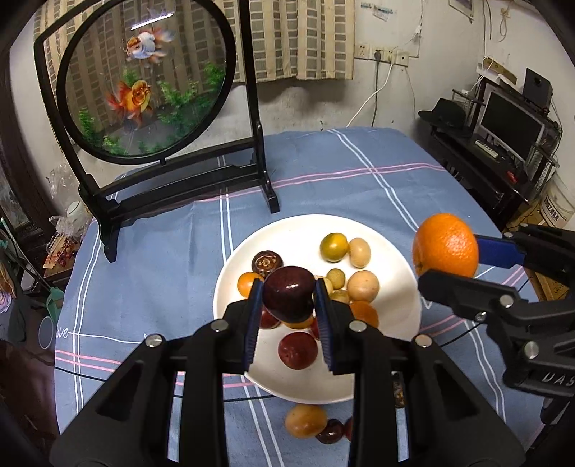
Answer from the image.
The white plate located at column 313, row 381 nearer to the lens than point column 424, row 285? no
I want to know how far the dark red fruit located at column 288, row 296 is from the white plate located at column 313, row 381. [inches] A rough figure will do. ~6 in
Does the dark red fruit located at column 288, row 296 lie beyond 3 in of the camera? yes
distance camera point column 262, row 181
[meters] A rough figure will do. ~0.39 m
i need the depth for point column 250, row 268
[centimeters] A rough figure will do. ~29 cm
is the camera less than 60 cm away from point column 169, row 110 yes
